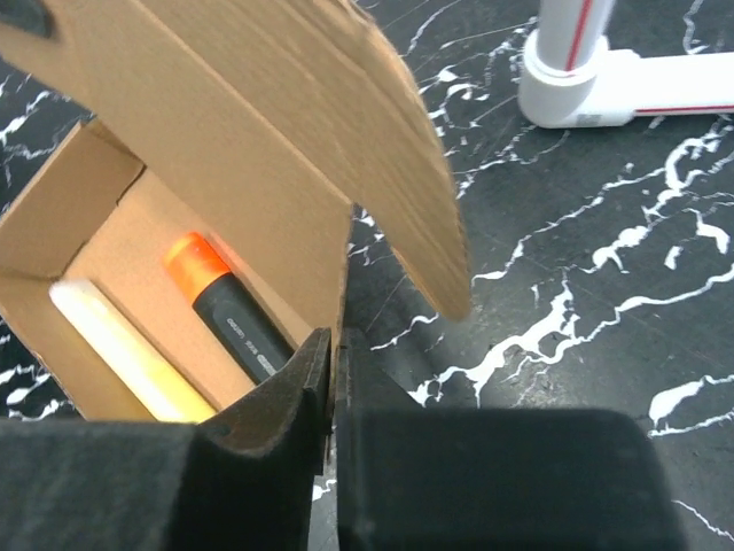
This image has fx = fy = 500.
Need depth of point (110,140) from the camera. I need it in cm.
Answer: 26.1 centimetres
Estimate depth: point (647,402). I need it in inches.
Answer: 8.6 inches
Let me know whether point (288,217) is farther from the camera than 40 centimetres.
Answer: nope
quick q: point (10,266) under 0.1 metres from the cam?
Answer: nope
